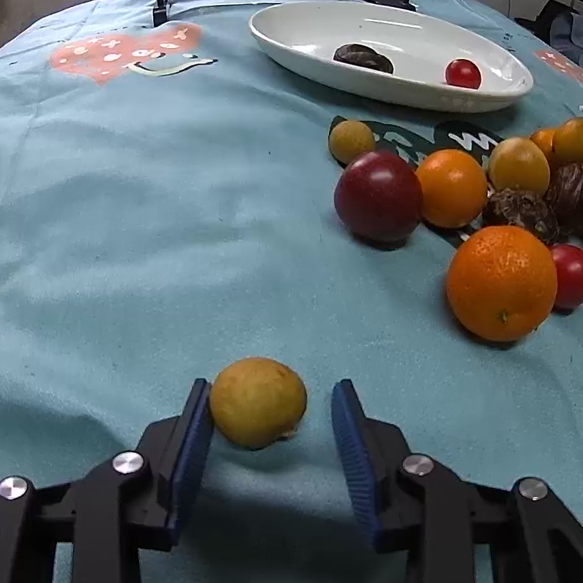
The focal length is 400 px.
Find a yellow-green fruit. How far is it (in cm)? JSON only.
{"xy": [258, 399], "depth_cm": 10.6}
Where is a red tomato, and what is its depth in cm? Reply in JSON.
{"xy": [576, 274], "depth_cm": 13.5}
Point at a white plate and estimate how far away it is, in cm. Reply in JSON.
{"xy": [301, 34], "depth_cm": 33.0}
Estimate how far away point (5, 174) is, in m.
0.20
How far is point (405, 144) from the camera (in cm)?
22.5
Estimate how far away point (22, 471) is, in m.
0.10
